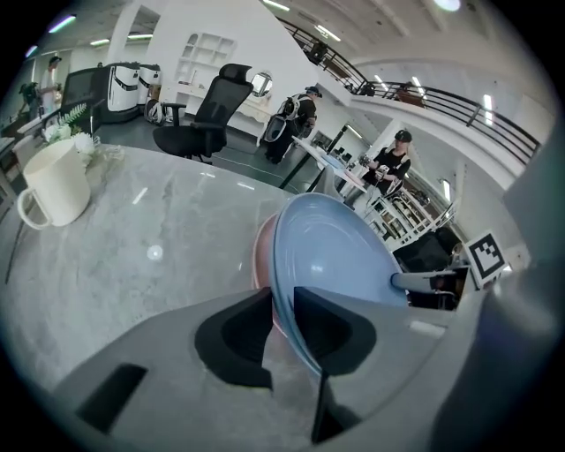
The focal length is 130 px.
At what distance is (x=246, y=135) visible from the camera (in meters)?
2.806

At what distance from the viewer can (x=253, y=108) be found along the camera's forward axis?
2.169 m

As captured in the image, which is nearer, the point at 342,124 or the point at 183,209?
the point at 183,209

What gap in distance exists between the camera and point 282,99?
7.645 feet

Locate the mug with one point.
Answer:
[55,185]

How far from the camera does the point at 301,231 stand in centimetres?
15.4

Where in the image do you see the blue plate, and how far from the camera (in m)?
[340, 257], 0.168 m

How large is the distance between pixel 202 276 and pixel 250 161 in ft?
7.697

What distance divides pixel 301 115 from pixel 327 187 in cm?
197.0

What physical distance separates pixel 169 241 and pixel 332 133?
6920 mm

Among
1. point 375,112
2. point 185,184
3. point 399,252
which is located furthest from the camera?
point 375,112

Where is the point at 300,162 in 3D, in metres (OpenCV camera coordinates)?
(0.185, -0.624, 1.318)

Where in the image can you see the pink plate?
[262, 257]

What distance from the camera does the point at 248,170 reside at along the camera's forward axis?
76.90 inches

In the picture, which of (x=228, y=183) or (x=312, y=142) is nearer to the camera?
(x=228, y=183)

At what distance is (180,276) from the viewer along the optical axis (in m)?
0.125

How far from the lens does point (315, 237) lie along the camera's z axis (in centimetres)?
16.1

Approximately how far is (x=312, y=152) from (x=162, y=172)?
1.051 m

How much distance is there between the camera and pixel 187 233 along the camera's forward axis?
16.2 centimetres

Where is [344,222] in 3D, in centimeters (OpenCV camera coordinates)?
(9.7, -0.1, 19.7)
